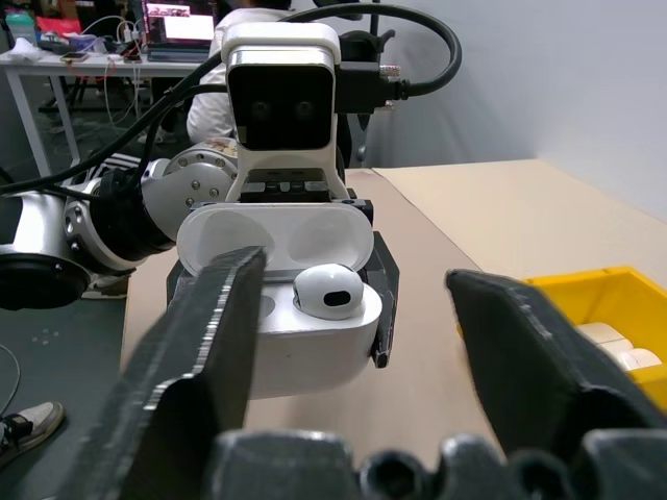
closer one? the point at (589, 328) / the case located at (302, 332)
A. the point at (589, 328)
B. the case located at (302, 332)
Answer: B. the case located at (302, 332)
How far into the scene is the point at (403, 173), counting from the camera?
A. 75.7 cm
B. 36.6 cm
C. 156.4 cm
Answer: A. 75.7 cm
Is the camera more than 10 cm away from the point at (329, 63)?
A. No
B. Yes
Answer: B. Yes
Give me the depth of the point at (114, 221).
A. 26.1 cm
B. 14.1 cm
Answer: A. 26.1 cm
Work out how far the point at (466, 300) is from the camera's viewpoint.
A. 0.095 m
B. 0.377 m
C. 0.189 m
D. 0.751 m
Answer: A. 0.095 m
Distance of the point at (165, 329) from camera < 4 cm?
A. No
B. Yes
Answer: A. No
